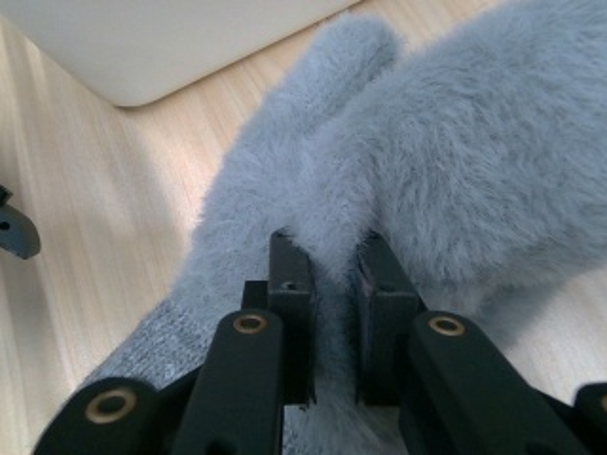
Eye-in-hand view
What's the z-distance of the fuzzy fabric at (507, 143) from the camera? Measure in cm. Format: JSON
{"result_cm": 9.1}
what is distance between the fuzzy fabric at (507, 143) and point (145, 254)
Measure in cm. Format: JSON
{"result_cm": 15.8}
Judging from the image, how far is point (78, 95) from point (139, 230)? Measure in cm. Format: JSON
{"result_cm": 9.6}
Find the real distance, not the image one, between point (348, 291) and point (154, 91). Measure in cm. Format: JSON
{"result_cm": 16.8}
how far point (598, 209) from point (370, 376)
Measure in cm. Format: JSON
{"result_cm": 5.9}
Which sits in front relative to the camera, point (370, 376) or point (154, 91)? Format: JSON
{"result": "point (370, 376)"}
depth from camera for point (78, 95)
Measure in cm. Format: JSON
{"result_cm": 22.7}
